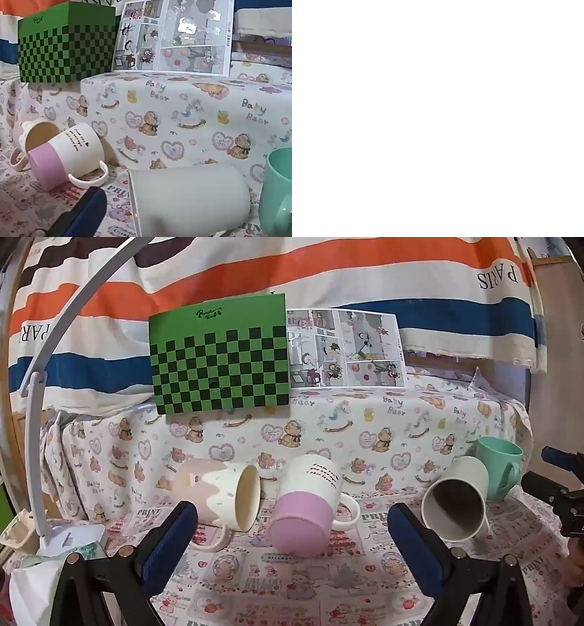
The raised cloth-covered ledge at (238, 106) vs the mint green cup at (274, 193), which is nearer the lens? mint green cup
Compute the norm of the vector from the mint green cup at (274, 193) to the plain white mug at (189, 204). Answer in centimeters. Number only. 8
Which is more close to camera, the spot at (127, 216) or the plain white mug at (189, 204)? plain white mug at (189, 204)
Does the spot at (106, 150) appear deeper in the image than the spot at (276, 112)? yes
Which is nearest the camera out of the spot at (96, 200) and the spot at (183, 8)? spot at (96, 200)
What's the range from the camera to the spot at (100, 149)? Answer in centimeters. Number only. 33
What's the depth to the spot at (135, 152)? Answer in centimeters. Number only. 34
